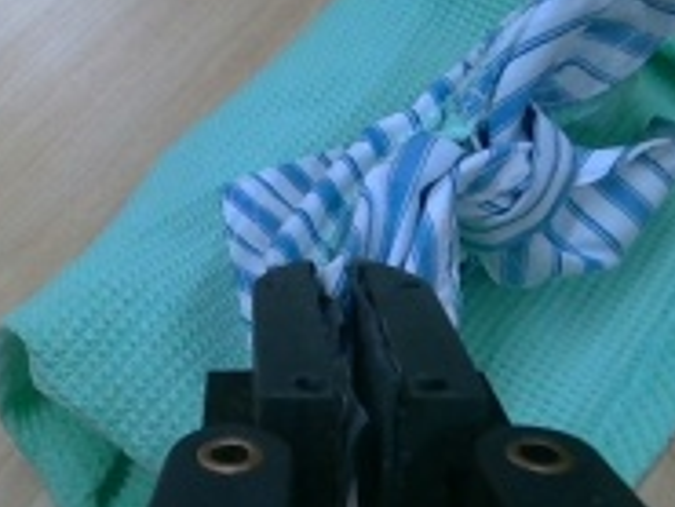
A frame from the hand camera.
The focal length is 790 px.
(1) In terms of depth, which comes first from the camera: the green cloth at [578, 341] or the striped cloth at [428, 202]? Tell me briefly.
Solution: The striped cloth, I think.
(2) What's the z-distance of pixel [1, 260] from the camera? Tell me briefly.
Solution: Estimated at 19.0 centimeters.
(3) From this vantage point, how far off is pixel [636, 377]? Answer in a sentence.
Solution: The depth is 17.3 centimeters.
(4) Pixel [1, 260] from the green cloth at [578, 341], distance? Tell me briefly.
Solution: approx 13.7 centimeters
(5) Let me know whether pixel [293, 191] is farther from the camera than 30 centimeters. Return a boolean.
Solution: false
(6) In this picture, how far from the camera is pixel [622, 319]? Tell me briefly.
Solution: Somewhere near 17.9 centimeters.
